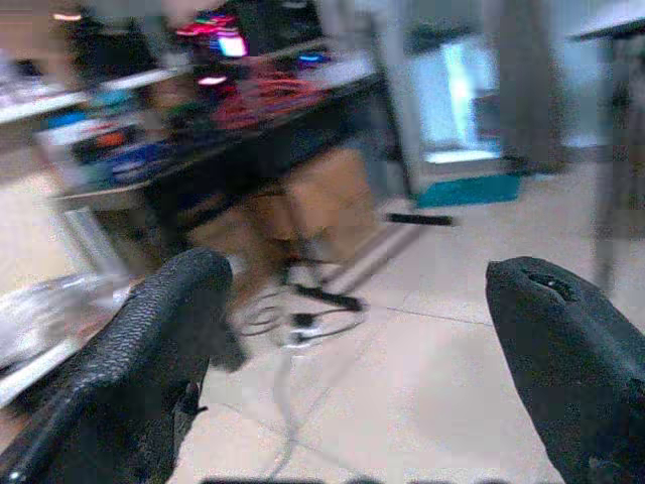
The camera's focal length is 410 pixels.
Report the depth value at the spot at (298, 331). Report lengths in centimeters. The depth is 130.6 centimeters.
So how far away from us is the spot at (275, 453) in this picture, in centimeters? Roughly 101.2 centimeters.
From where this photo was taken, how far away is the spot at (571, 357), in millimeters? 71 millimeters.
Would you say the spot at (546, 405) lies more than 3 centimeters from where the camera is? yes
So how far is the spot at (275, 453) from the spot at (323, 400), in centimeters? 17.6 centimeters or so.
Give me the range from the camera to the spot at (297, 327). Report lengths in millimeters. About 1325 millimeters from the camera.
